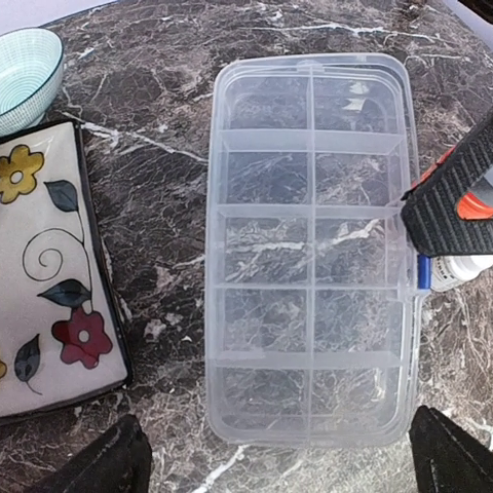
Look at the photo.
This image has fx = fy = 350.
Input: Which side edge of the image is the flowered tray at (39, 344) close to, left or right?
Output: left
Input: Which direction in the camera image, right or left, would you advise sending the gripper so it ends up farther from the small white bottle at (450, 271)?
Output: left
